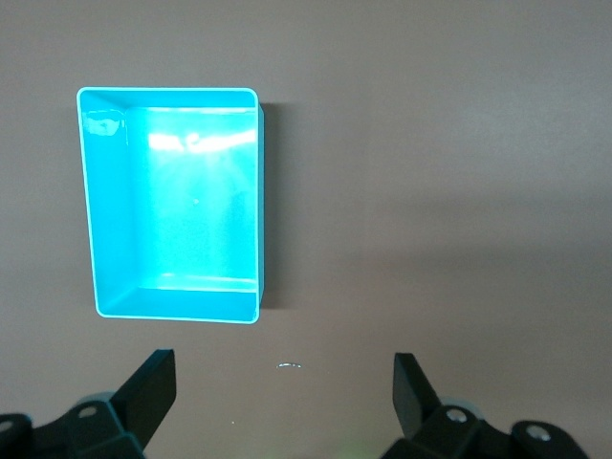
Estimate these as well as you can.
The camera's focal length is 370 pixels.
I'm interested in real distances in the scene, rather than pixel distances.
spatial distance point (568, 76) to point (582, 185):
164 mm
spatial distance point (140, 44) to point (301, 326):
513 mm
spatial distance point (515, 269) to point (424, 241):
158 mm
